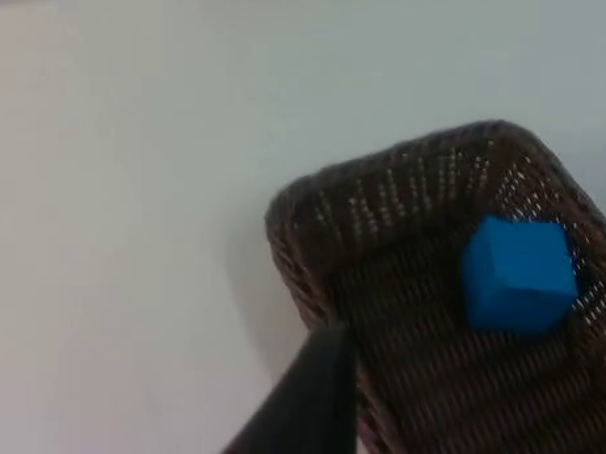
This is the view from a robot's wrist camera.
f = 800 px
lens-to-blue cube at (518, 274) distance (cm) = 45.9
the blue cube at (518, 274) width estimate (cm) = 7.4
